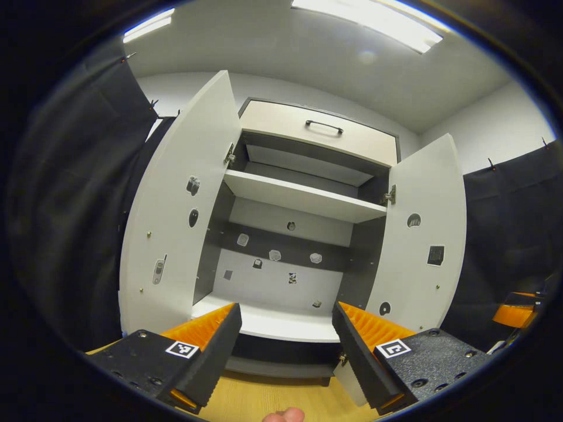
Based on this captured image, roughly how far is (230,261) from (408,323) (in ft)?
0.936

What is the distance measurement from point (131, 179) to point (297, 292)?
44.2cm

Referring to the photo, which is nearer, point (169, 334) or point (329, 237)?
point (169, 334)

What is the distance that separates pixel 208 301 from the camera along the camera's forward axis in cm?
23.6

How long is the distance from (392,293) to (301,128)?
240mm

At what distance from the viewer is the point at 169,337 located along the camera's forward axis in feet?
0.208

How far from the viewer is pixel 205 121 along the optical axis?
0.125m

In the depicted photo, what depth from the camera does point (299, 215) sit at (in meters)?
0.322

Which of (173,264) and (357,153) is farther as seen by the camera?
(357,153)

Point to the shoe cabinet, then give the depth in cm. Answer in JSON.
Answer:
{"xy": [319, 126], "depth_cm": 21.5}

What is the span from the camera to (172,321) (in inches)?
4.97

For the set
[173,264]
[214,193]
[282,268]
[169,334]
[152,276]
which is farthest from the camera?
[282,268]

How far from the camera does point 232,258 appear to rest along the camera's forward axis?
0.311 m

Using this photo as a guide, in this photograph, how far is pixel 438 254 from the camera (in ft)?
0.351

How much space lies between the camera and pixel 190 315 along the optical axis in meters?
0.172

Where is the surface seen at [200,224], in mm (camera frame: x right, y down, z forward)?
(-83, 16, 181)

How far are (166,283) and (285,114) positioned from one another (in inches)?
9.94

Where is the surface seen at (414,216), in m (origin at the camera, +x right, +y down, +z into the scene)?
(0.131, 0.006, 0.151)
